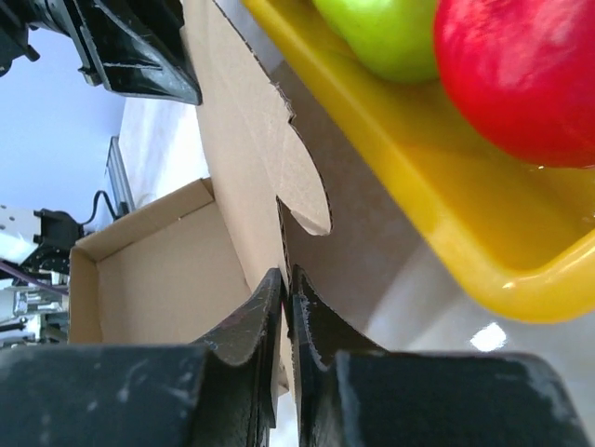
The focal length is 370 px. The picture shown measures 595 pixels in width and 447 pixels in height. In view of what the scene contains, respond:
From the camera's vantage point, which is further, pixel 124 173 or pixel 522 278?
pixel 124 173

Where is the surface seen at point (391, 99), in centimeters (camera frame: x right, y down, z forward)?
(3.5, -4.7, 13.4)

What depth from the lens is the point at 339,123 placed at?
5.21 inches

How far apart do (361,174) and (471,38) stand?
0.401ft

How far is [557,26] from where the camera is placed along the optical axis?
0.226 feet

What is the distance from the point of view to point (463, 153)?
0.403ft

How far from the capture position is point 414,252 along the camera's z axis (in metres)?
0.177

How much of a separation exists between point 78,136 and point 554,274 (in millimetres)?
894

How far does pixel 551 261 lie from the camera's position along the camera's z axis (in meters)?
0.078

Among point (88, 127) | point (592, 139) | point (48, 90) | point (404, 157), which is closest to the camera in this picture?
point (592, 139)

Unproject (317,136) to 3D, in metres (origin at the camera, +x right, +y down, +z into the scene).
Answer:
(0.013, -0.059, 0.238)

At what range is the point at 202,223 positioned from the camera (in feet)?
1.126

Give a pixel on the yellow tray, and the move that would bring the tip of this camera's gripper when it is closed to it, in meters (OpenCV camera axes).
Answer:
[409, 205], offset (0.037, -0.026, -0.042)

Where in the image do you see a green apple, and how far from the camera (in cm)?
(390, 28), 12.2 cm

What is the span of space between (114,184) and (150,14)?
545 millimetres

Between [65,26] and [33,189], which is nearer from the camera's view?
[65,26]

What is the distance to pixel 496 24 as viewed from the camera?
79mm

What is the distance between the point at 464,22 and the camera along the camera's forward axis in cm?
8.6

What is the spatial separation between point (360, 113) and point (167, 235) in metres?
0.275

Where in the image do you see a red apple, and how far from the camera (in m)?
(521, 74), 0.077 m
